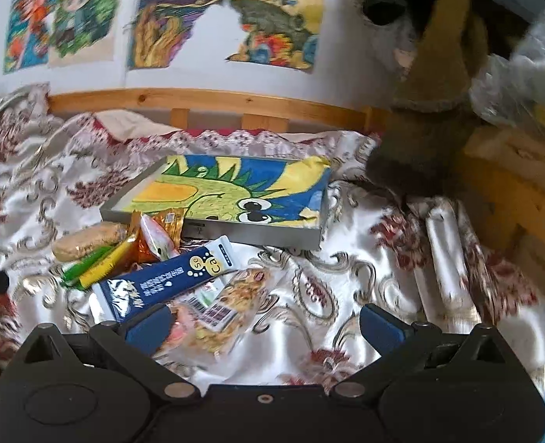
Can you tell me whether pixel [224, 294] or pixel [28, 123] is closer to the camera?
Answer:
pixel [224, 294]
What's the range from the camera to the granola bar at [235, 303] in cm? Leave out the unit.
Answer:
26.5
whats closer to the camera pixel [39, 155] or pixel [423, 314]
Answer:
pixel [423, 314]
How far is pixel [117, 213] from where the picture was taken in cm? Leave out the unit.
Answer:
40.3
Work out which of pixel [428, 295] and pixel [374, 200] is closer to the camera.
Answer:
pixel [428, 295]
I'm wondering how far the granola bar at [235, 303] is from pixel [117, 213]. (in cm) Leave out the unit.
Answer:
26.1
